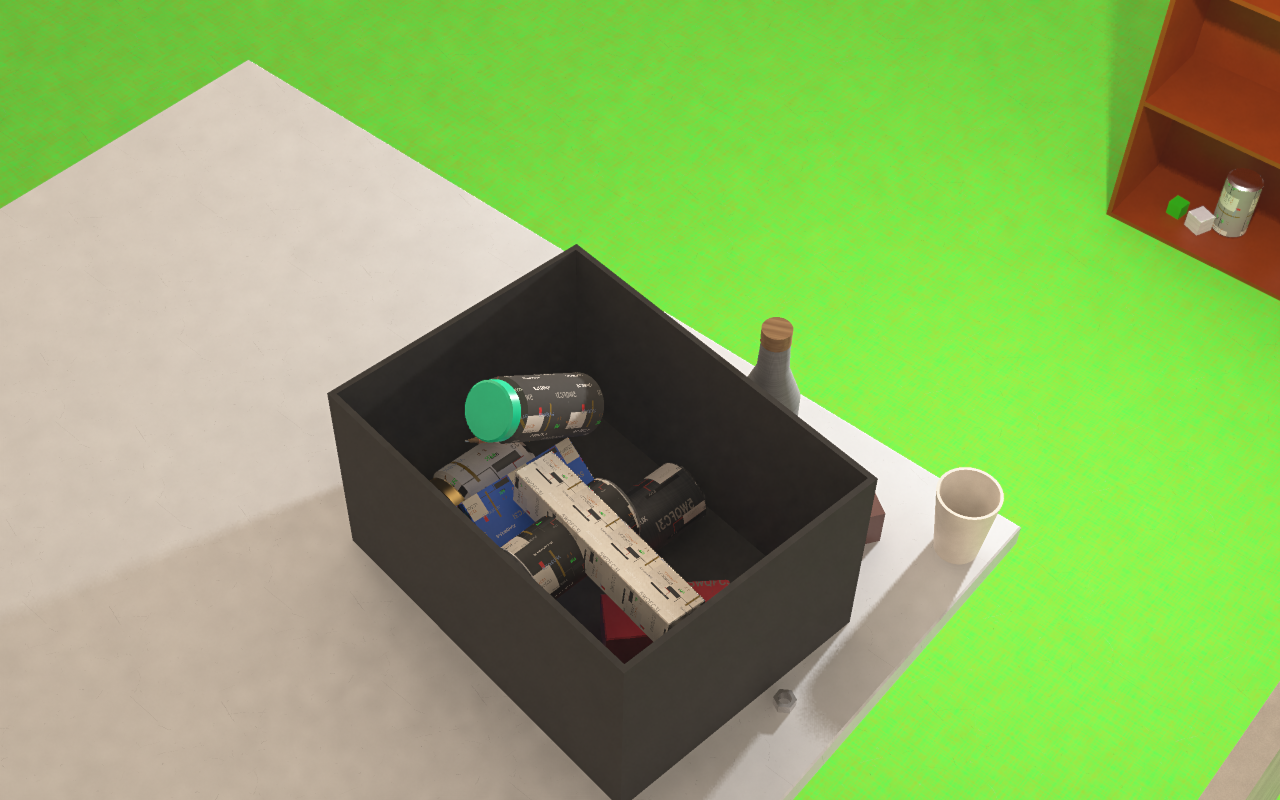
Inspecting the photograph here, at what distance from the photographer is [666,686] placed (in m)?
1.42

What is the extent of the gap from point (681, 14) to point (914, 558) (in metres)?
2.22

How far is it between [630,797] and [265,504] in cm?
49.9

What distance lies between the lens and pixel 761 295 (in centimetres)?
310.5

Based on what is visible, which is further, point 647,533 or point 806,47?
point 806,47

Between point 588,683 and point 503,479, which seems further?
point 503,479

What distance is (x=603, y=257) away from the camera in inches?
124.55

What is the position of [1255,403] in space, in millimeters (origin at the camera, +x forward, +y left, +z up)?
(2952, -1068, -6)

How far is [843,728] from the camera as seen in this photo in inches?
61.92

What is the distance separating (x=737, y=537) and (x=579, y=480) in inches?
9.99

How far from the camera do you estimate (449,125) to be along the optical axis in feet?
11.19

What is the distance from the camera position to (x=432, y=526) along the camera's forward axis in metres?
1.51

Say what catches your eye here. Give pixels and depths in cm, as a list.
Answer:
- cup [964,513]: 171.0 cm
- box [607,547]: 147.3 cm

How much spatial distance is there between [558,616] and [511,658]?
6.10 inches

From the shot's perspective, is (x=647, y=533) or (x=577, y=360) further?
(x=577, y=360)

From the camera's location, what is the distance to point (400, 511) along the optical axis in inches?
61.14

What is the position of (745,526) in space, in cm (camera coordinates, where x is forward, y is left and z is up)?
(169.9, -10.5, -12.6)

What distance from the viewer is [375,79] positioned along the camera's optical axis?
3.50 meters
